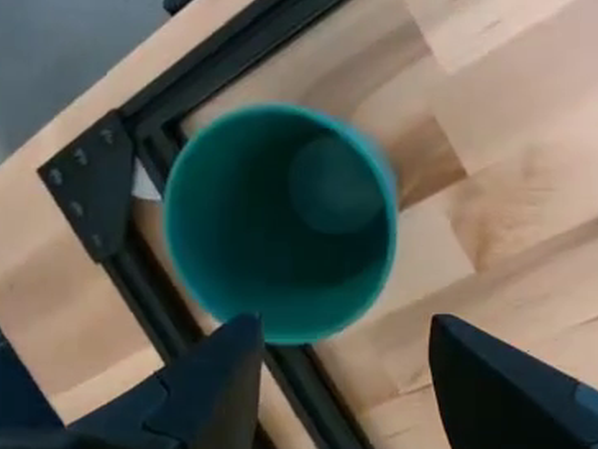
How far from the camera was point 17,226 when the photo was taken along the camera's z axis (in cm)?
32.8

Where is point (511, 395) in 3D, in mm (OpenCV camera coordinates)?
(29, 23, 71)

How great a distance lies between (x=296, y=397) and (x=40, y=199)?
0.630 ft

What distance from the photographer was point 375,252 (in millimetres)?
253

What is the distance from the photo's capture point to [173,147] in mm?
274

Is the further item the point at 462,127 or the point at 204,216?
the point at 462,127

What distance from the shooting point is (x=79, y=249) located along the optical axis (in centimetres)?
31.8

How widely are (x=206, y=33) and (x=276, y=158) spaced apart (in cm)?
7.4

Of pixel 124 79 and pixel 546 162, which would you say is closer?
pixel 546 162

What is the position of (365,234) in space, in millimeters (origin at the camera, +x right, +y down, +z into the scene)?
(33, 5, 265)

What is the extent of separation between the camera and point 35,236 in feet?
1.070

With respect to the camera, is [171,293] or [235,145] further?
[171,293]

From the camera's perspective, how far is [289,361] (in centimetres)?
28.3

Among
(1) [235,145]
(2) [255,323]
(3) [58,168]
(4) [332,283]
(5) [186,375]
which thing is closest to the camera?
(5) [186,375]

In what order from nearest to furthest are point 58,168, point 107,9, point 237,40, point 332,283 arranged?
point 332,283 < point 237,40 < point 58,168 < point 107,9

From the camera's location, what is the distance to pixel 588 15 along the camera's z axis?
8.76 inches

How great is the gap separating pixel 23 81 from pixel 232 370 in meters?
1.314

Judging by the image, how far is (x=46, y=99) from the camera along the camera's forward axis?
1182 mm

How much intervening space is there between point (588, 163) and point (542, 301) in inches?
2.62

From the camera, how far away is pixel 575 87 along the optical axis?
229mm

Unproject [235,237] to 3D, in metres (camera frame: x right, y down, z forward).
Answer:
(-0.027, 0.006, 0.228)

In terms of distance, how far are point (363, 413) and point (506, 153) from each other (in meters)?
0.155

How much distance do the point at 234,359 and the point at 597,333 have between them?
227 mm
